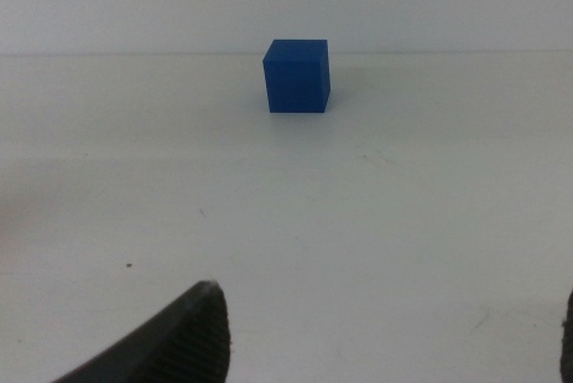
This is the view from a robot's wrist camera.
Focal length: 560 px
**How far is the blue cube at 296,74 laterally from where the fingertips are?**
2.8 in left

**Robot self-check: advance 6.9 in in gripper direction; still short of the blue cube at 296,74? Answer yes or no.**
Yes

